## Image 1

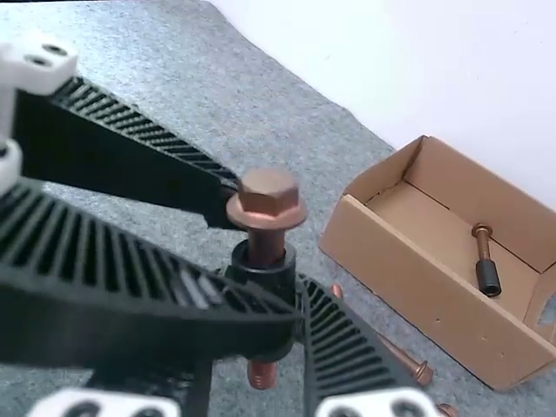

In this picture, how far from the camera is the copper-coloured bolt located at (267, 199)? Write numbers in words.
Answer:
ten centimetres
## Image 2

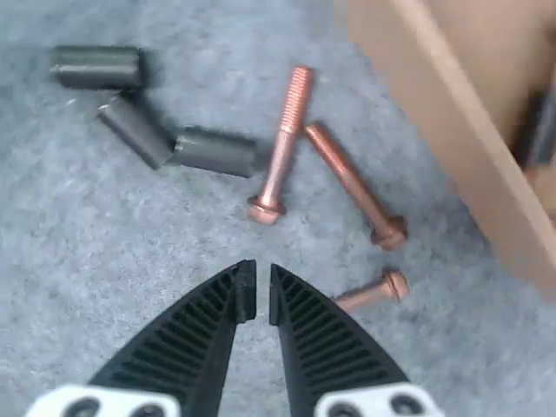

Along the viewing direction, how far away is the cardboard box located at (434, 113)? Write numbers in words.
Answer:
fifteen centimetres
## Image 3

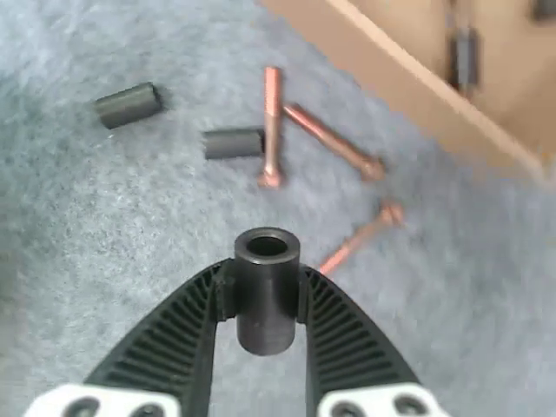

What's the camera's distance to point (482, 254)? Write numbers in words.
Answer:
twenty-eight centimetres
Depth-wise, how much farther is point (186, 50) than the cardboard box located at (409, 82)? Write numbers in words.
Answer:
four centimetres
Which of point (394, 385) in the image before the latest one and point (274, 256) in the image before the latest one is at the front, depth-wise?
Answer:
point (394, 385) in the image before the latest one
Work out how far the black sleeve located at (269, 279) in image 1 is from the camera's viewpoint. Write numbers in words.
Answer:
eleven centimetres
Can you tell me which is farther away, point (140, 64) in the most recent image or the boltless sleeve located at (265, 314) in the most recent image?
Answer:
point (140, 64) in the most recent image
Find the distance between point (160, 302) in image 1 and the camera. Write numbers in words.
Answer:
seven centimetres
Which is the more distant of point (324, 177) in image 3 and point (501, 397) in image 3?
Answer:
point (501, 397) in image 3
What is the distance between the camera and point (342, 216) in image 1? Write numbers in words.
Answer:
thirty-three centimetres
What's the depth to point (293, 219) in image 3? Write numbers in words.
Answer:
twenty-six centimetres
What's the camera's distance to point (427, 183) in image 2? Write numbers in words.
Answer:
twenty centimetres
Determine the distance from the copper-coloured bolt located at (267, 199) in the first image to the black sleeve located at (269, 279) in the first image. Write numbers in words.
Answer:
three centimetres
